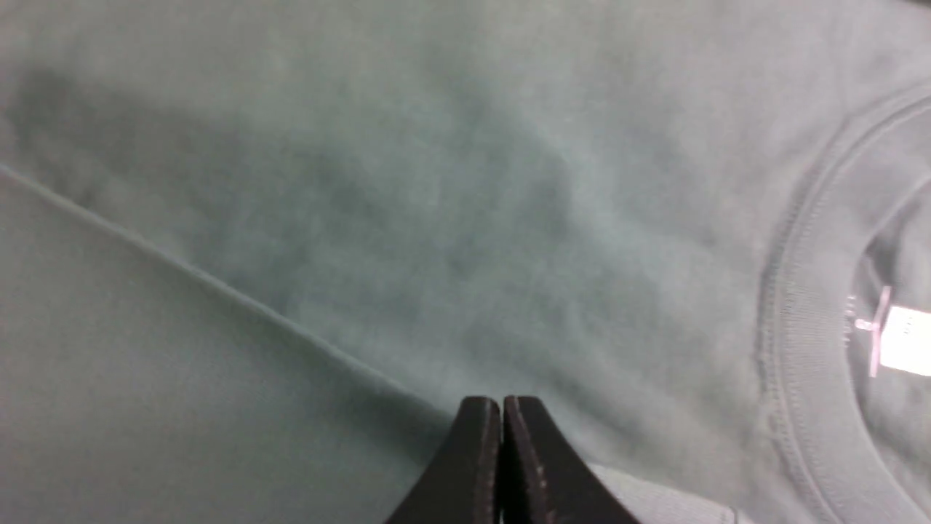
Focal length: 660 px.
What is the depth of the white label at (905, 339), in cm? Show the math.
Real span ~ 2.0 cm
Endpoints: (905, 308), (905, 370)
Apparent span = 370 - 308 = 62 px
Depth = focal length * real span / apparent span = 660 * 2.0 / 62 = 21.3 cm
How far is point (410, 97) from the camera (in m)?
0.205
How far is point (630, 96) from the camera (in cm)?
21.2
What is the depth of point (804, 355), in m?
0.208
